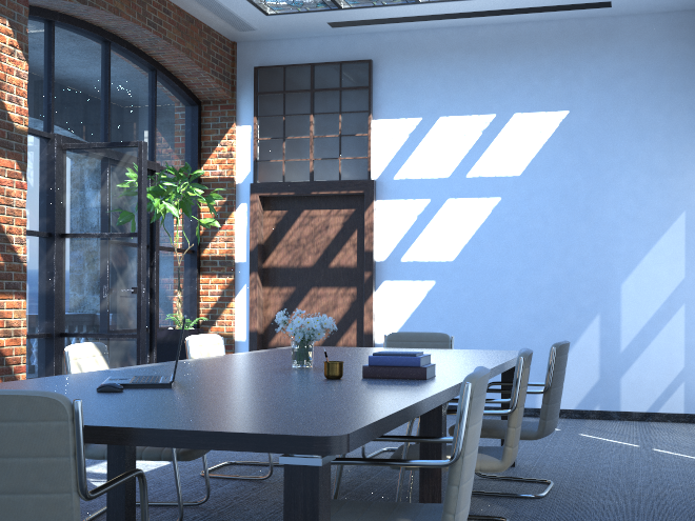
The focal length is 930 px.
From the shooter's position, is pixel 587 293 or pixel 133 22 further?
pixel 587 293

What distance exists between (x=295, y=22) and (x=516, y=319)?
149 inches

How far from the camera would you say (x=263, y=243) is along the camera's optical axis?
10302mm

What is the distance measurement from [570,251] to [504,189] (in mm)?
908

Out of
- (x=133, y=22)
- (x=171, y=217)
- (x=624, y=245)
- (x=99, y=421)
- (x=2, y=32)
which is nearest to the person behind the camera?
(x=99, y=421)

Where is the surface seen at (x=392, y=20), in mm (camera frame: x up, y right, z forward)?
(2656, 500, 10445)

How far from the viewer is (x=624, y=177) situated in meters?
9.14

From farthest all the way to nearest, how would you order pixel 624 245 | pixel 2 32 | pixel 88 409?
1. pixel 624 245
2. pixel 2 32
3. pixel 88 409

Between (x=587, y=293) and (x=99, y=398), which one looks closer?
(x=99, y=398)

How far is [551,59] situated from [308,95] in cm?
258

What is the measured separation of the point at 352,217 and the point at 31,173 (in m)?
3.50

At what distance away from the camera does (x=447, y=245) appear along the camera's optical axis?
9.64 m

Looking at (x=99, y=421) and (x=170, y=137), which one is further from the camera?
(x=170, y=137)

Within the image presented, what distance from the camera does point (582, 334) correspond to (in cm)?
919

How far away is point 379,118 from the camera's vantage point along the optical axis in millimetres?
9913

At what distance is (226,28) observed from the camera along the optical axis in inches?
391

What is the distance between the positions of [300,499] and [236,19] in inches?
307

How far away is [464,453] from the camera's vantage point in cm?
298

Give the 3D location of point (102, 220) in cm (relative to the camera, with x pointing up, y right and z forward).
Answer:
(33, -203, 785)

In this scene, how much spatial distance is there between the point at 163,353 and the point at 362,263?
2368mm

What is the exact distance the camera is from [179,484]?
184 inches

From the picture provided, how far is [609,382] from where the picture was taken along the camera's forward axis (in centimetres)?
909

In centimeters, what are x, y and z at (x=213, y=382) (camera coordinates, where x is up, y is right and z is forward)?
(-51, -56, 393)
